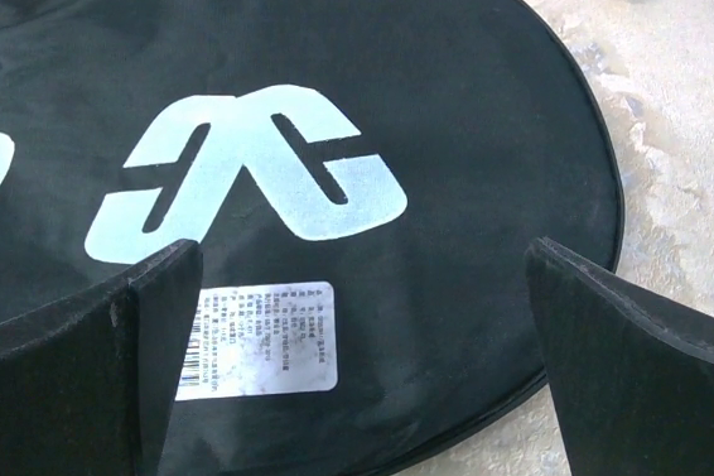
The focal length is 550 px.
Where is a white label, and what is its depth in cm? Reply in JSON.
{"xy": [260, 339], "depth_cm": 17.6}
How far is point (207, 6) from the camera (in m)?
0.231
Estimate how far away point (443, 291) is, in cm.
18.2
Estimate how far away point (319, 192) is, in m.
0.194
